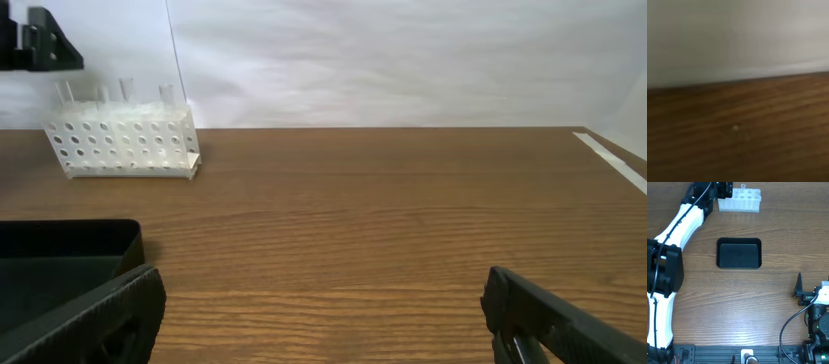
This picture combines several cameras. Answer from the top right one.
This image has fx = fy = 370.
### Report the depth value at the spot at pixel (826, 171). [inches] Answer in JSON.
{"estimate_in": 9.5}

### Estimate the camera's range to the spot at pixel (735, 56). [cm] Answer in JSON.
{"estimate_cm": 26.1}

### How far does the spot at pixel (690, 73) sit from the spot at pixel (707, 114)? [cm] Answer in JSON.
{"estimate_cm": 3.3}

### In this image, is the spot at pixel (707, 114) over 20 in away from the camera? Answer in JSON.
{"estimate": false}

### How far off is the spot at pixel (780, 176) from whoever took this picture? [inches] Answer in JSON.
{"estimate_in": 9.5}

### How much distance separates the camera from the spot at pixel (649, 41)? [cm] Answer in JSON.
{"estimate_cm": 24.7}

